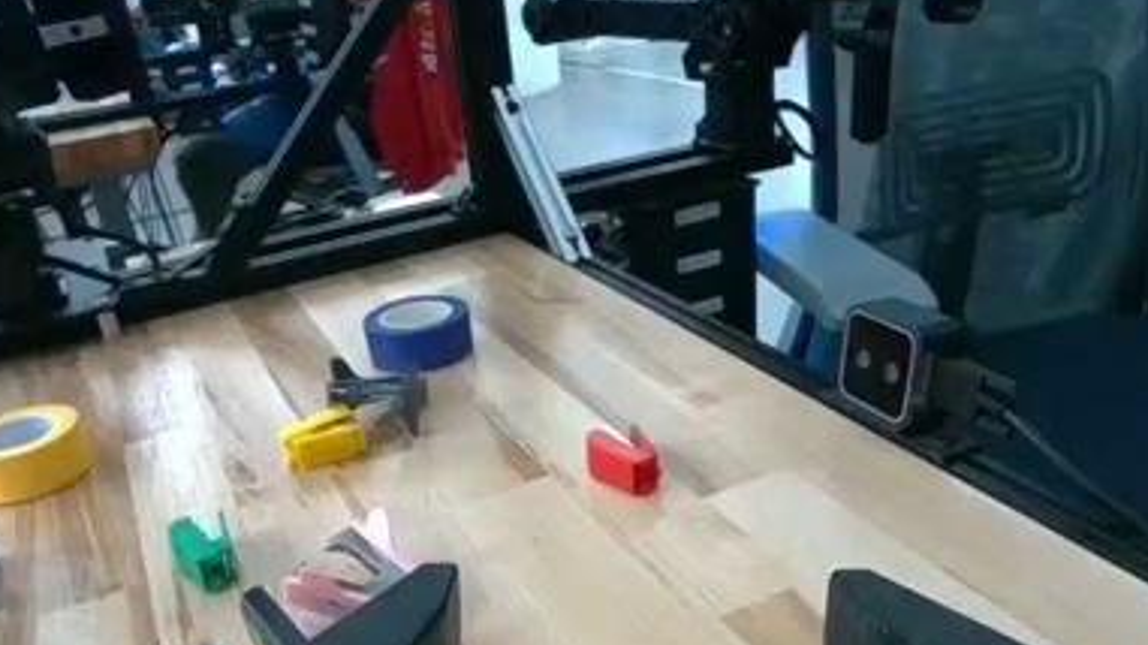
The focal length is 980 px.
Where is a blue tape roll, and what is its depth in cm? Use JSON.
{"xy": [420, 327], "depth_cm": 56.6}
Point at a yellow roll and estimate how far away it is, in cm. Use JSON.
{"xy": [25, 453], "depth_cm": 47.4}
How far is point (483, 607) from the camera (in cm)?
36.9
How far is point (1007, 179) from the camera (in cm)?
122.1
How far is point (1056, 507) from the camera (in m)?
0.378
